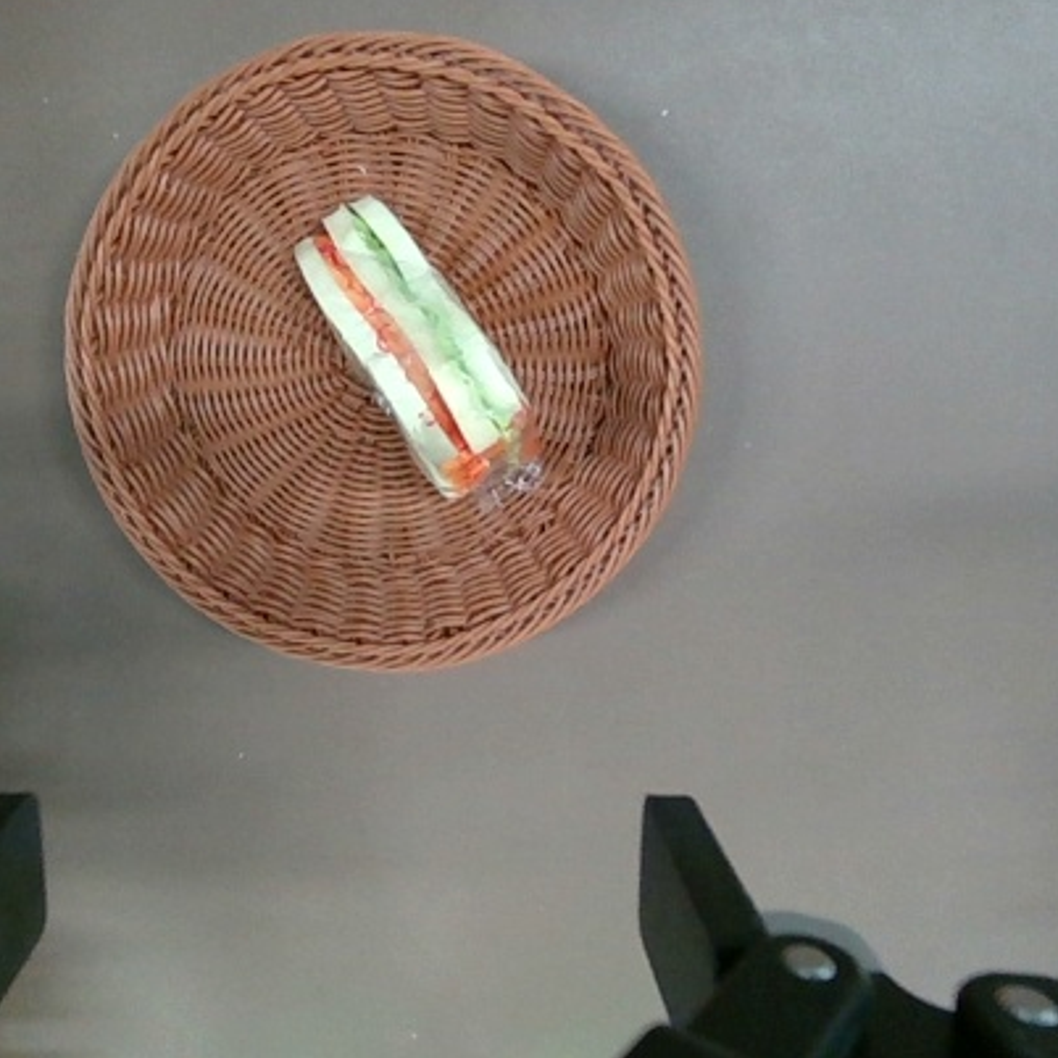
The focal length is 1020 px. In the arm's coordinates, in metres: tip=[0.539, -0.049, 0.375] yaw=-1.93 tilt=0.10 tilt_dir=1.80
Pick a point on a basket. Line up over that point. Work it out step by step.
Basket: at (264, 482)
Where the gripper would land: (445, 473)
Offset right in the image ≈ -0.101 m
Offset up in the image ≈ -0.028 m
Image right, in the arm's axes = (cos(yaw), sin(yaw)) = (cos(-1.93), sin(-1.93)) = (-0.352, -0.936)
Image up, in the arm's axes = (-sin(yaw), cos(yaw)) = (0.936, -0.352)
Move = offset right · image right + offset up · image up = -0.101 · (-0.352, -0.936) + (-0.028) · (0.936, -0.352) = (0.009, 0.104) m
New position = tip + move = (0.539, -0.049) + (0.009, 0.104) = (0.548, 0.055) m
Distance to move = √(0.009² + 0.104²) = 0.104 m
Lined up already (within 0.02 m)? 0.104 ≥ 0.02, so no
